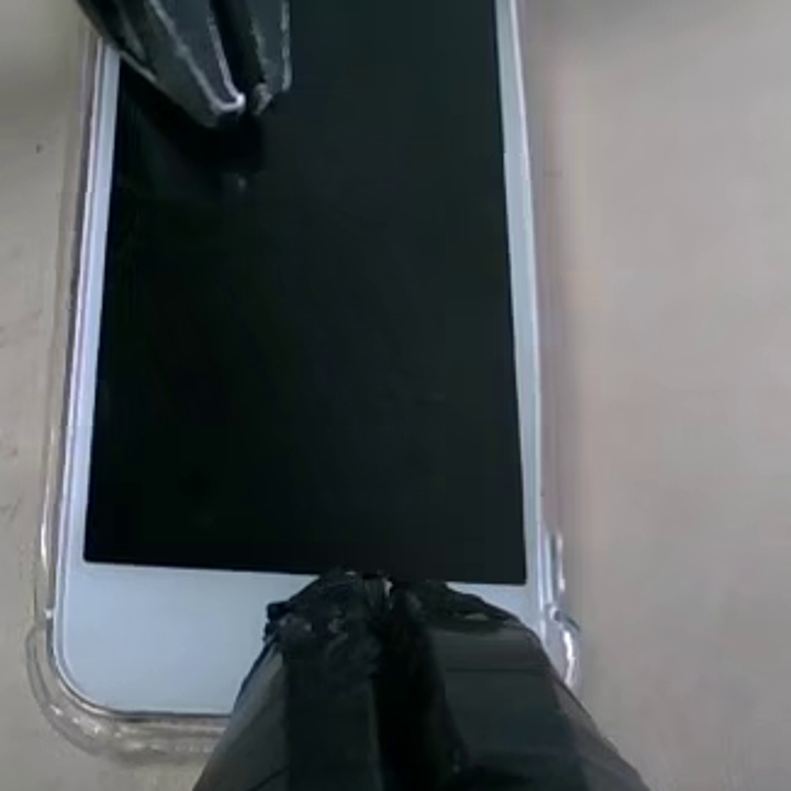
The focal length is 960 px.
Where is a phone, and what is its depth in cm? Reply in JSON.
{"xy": [232, 244], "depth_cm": 11.6}
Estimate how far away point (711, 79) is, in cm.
12.6
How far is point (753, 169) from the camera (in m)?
0.122
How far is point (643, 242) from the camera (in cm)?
11.9
